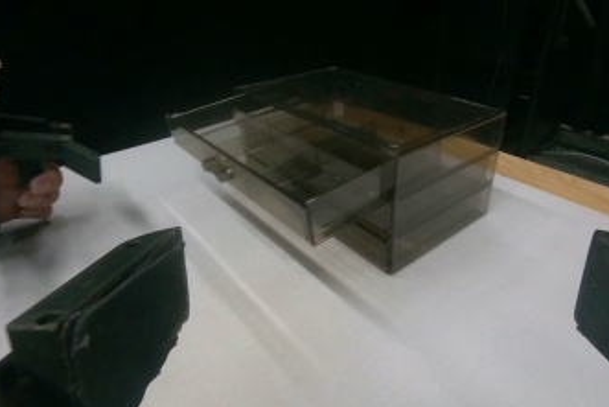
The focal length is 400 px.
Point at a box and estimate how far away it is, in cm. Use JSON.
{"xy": [361, 153], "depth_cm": 29.6}
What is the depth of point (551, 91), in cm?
171.5
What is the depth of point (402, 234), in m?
0.306
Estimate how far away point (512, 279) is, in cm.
31.5
